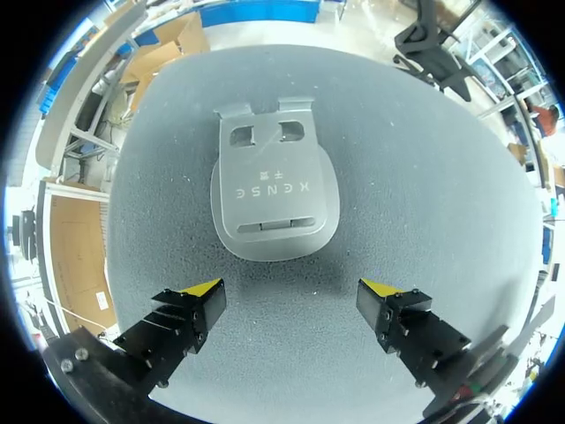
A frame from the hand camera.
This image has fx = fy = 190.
How wide must the gripper open to fit around the grey metal phone stand @ (274, 189) in cm? No need to be exact.
roughly 9 cm
